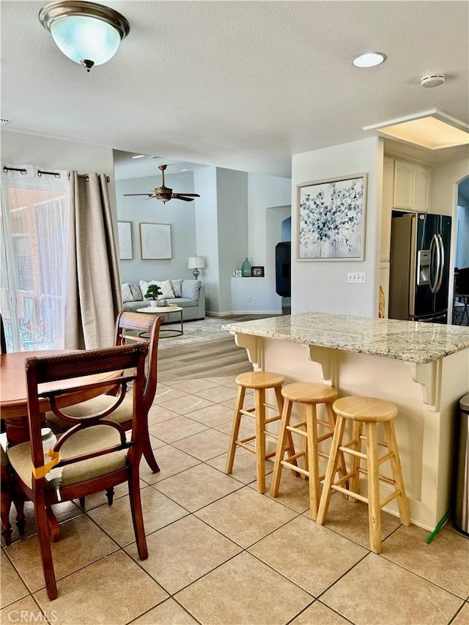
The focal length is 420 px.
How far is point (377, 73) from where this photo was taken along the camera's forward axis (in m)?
2.58

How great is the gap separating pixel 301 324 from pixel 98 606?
1647 millimetres

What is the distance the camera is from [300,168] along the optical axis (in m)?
4.62

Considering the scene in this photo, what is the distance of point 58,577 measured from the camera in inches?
68.7

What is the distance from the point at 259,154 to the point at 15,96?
8.38 ft

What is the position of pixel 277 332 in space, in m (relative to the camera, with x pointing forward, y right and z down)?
(2.29, 0.23, 0.11)

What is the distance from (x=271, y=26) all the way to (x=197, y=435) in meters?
2.58

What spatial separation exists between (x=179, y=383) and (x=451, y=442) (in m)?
2.90

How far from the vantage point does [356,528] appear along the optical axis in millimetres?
2020

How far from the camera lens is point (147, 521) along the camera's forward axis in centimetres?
212

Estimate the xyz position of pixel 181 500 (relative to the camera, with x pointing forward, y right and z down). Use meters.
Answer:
(2.29, -0.29, 1.02)

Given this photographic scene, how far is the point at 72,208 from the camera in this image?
404cm

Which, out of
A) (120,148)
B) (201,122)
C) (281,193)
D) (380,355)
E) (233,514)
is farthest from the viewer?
(281,193)

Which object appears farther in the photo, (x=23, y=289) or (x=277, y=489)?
(x=23, y=289)

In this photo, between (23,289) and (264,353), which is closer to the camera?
(264,353)

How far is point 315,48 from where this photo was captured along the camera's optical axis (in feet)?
7.43

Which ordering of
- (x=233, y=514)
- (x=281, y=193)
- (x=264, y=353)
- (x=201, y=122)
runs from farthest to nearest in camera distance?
1. (x=281, y=193)
2. (x=201, y=122)
3. (x=264, y=353)
4. (x=233, y=514)

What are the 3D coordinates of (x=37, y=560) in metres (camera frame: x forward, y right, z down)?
(1.84, -0.86, 1.08)

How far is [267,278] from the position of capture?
357 inches

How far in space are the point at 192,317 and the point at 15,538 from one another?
22.0 feet

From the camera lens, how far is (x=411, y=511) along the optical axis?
6.73 feet

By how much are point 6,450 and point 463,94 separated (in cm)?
354

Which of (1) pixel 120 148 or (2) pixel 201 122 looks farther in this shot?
(1) pixel 120 148
